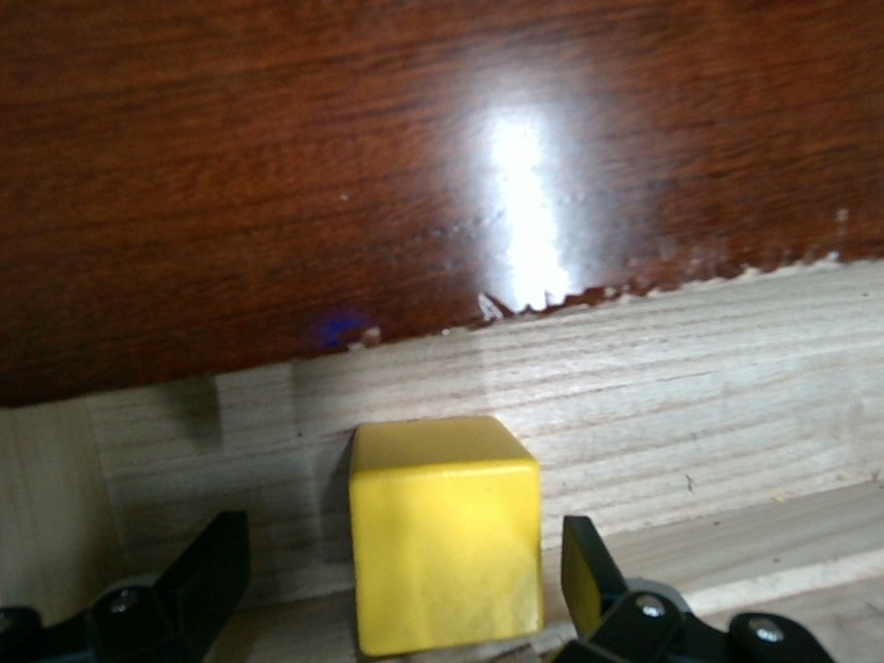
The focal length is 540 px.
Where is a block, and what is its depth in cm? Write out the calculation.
Pixel: (446, 489)
Edge pixels: (353, 541), (539, 529)
Span in pixels = √((539 − 353)² + (541 − 529)²) = 186 px
Actual span ≈ 4.9 cm
Distance from the camera = focal length × actual span ÷ span in pixels = 540 × 4.9 ÷ 186 = 14.2 cm
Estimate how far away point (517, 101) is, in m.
0.089
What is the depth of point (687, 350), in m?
0.193
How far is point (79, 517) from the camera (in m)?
0.151
